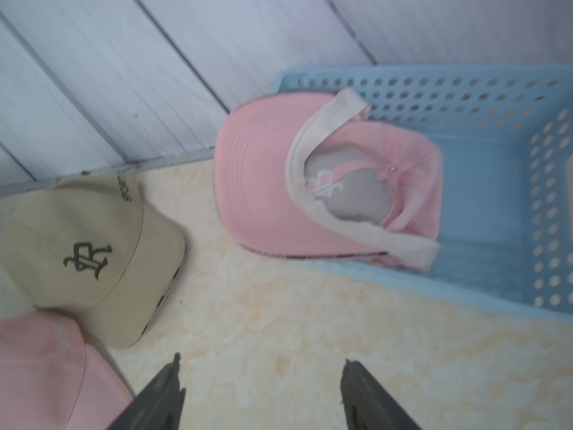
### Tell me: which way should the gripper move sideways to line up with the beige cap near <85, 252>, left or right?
left

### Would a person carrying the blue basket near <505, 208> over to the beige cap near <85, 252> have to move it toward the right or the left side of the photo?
left

